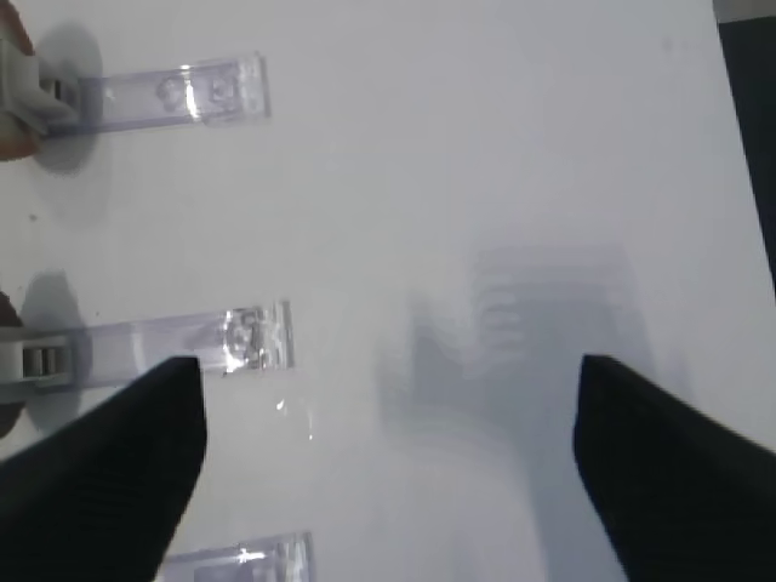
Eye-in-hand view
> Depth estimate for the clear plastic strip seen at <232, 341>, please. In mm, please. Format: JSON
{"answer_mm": 326}
